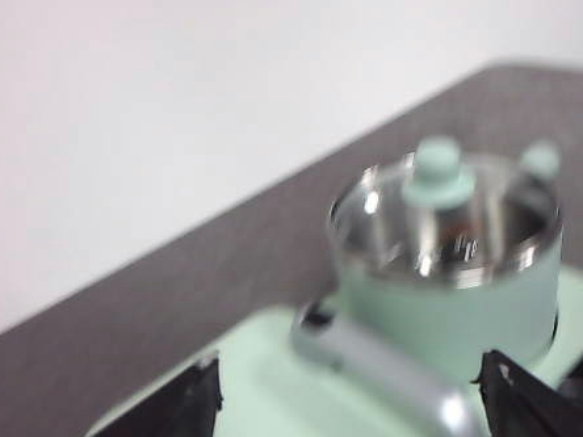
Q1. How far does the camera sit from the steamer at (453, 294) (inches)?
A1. ~13.3 inches

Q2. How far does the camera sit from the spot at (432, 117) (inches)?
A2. ~36.2 inches

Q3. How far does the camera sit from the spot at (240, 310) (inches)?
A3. ~23.6 inches

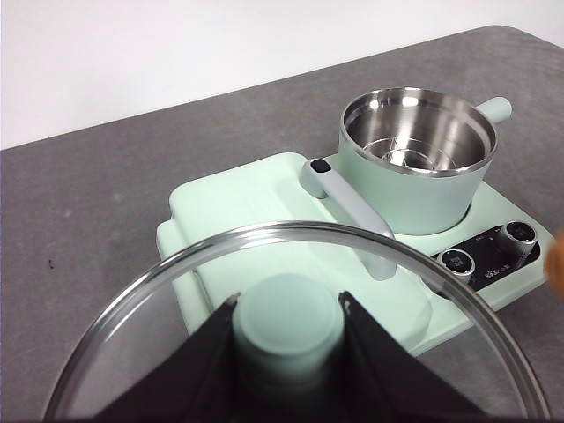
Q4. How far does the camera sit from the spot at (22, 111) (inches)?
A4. ~23.9 inches

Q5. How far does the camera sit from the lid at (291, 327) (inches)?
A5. ~3.6 inches

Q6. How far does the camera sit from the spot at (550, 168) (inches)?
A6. ~23.1 inches

